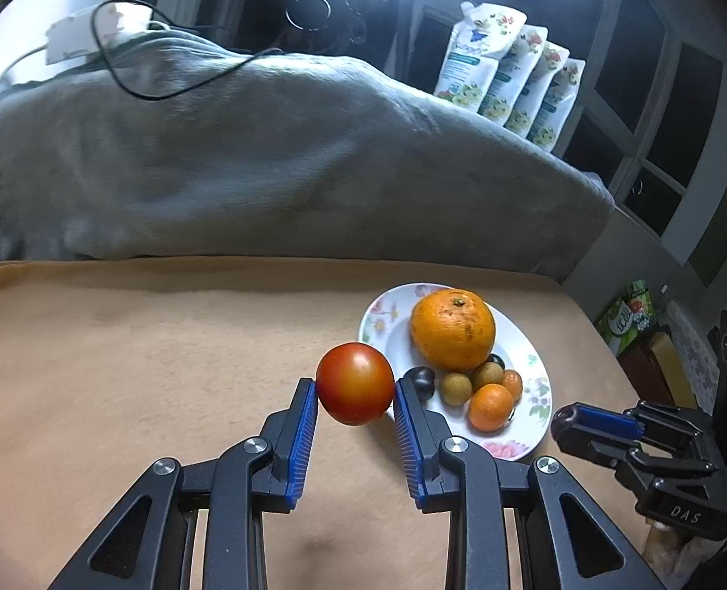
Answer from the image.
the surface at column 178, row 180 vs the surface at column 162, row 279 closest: The surface at column 178, row 180
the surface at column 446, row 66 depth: 0.392 m
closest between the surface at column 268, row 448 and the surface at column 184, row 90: The surface at column 268, row 448
